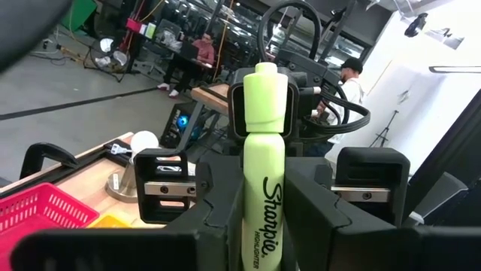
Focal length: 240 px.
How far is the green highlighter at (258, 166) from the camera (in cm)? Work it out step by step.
True size ≈ 1.6 cm
Endpoints: (243, 166), (284, 166)
Apparent size = 284 - 243 = 41 px
Depth = focal length * true size / apparent size = 240 * 1.6 / 41 = 9.4 cm
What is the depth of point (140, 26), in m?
3.97
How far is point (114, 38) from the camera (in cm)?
394.1
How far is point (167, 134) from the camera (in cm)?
263.6
